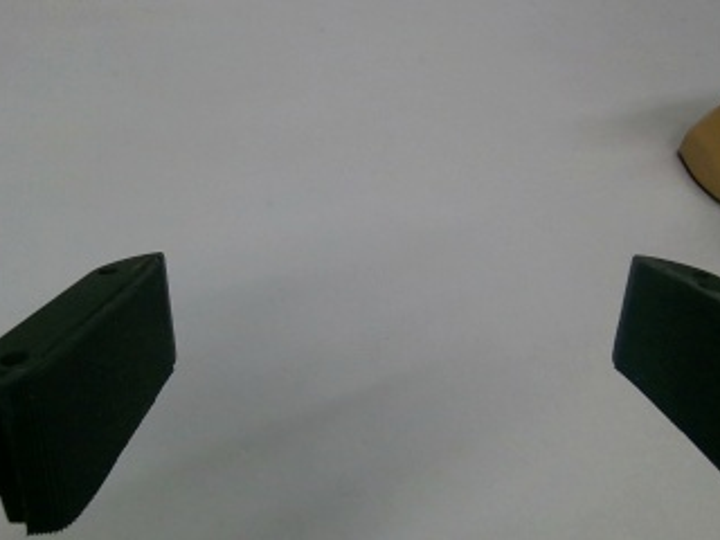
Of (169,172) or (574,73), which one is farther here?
(574,73)

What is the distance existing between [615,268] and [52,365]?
251 mm

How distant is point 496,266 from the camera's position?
0.745 feet

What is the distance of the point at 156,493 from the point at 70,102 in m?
0.17

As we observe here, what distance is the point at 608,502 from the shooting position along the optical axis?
0.595 feet

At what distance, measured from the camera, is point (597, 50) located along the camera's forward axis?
359 millimetres

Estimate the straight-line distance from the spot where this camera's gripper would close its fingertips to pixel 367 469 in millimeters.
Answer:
82

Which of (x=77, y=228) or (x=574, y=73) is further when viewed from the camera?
(x=574, y=73)

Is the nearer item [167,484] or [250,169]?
[167,484]

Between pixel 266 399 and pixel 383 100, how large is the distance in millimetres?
176

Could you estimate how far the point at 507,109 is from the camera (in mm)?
293

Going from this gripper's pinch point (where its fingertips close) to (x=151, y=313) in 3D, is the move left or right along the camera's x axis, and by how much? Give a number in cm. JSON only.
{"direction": "left", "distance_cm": 4.8}

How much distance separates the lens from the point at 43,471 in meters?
0.06

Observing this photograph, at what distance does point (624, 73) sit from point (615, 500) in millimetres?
301

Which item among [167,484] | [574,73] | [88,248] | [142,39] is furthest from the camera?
[574,73]

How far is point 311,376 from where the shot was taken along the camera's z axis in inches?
6.98

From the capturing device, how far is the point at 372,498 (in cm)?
16.2

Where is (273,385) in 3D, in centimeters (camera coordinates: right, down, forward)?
(-3.1, 4.1, 17.2)

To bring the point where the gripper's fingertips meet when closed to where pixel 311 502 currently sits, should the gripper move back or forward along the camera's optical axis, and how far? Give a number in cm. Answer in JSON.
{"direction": "forward", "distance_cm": 4.4}

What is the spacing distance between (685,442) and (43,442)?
0.23 metres

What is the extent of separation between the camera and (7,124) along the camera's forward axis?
19.8cm

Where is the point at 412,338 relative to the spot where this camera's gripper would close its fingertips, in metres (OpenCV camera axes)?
(0.011, 0.021, 0.084)

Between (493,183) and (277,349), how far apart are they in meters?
0.15

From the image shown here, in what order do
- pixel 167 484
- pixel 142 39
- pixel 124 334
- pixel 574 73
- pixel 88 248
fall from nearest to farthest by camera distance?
pixel 124 334 → pixel 167 484 → pixel 88 248 → pixel 142 39 → pixel 574 73

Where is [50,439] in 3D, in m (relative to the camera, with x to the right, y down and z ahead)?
(-0.040, 0.022, 0.062)

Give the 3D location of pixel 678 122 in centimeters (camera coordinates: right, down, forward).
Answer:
(22.1, -10.2, 33.5)

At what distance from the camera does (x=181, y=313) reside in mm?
176
